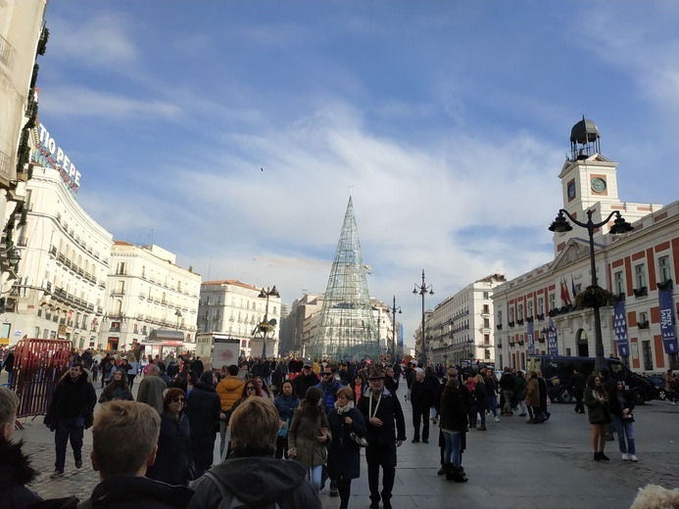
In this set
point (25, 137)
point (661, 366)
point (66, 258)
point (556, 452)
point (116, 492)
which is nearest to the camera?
point (116, 492)

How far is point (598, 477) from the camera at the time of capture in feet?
25.8

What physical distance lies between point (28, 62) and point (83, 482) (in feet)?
56.5

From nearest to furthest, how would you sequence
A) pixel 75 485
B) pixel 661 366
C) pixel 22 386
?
1. pixel 75 485
2. pixel 22 386
3. pixel 661 366

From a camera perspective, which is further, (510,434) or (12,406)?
(510,434)

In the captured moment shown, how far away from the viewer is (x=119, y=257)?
61.8 m

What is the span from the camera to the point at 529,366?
77.5 ft

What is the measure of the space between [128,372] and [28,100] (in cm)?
1199

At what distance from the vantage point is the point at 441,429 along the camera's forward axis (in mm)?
7949

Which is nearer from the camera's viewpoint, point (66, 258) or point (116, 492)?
point (116, 492)

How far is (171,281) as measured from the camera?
6994 cm

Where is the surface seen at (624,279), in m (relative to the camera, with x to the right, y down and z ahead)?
(20.40, 1.79, 35.53)

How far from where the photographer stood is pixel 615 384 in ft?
31.2

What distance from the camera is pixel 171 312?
69250mm

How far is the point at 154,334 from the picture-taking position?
4488 centimetres

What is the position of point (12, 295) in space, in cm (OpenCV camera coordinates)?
(-2251, 280, 3416)

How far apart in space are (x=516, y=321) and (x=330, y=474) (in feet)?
167

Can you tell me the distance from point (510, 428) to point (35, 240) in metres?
37.3

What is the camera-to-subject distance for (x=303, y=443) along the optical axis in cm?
576

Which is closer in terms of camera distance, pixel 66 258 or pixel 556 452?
pixel 556 452

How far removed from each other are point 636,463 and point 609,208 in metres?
44.4

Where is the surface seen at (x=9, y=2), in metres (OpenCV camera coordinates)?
(-11.46, -8.76, 17.23)

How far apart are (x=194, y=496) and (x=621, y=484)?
7.61 metres
